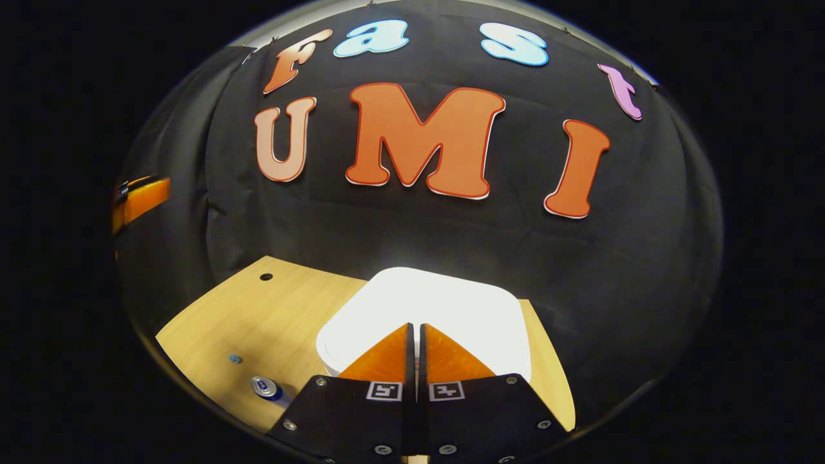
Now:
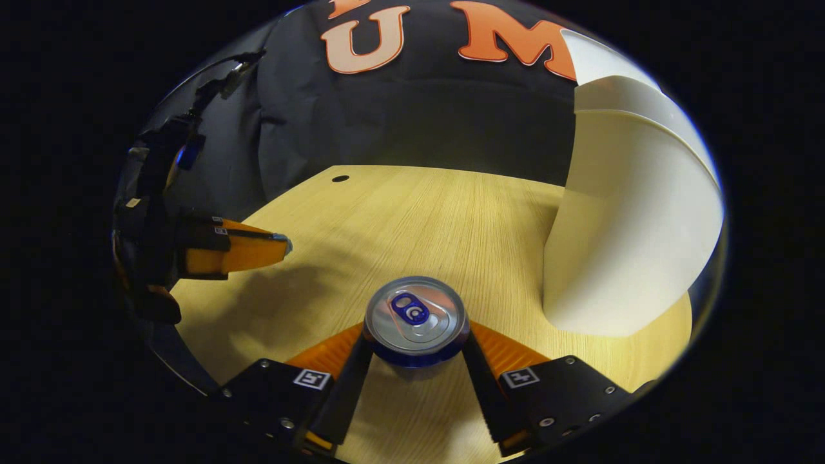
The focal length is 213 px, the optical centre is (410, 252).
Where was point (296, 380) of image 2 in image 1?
on the gripper
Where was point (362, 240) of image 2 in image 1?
[255, 353]
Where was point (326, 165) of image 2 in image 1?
[259, 256]
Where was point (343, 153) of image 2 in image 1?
[272, 247]
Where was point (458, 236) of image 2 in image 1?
[312, 363]
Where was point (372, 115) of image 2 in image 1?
[287, 225]
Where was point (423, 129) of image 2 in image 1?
[324, 245]
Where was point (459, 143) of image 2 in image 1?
[354, 261]
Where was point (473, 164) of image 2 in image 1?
[367, 279]
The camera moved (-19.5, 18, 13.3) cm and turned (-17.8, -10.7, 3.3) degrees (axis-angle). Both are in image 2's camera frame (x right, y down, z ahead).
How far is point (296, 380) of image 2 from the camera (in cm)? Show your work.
In image 1: it moves with the camera, so can't triangulate
Depth ≈ 6.4 cm
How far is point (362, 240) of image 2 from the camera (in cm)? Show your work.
In image 1: (255, 353)
Lens distortion: too large to triangulate
Depth ≈ 32.2 cm
